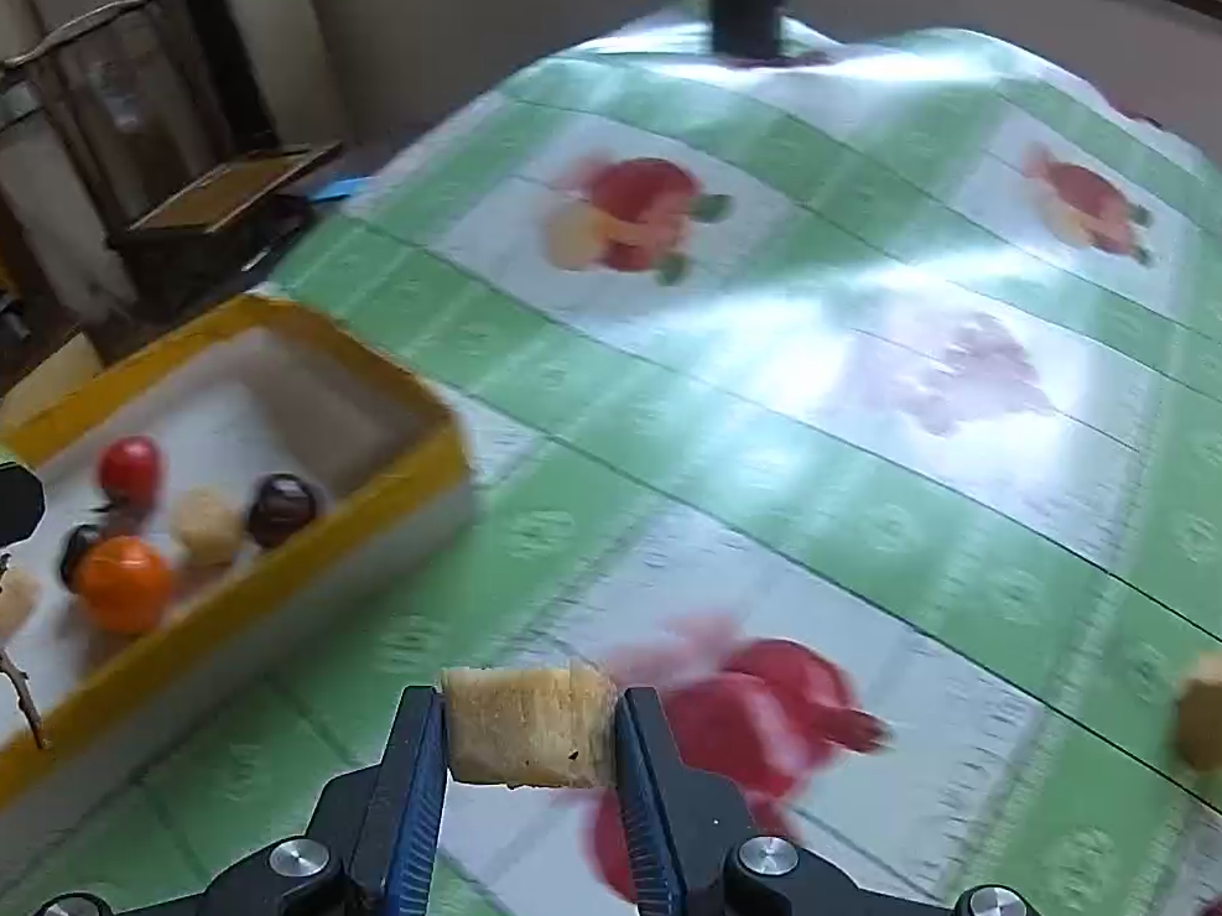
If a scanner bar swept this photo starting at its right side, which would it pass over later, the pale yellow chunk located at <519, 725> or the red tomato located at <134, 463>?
the red tomato

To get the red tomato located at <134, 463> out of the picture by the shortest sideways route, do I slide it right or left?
left

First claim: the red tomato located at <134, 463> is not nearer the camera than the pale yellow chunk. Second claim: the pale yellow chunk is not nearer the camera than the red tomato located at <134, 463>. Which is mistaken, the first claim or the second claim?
the second claim

